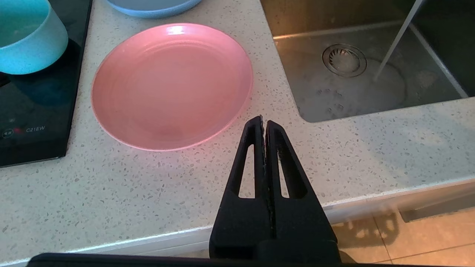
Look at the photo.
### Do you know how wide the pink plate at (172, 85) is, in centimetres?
roughly 20.6 centimetres

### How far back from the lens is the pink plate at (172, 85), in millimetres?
I'd say 343 millimetres.

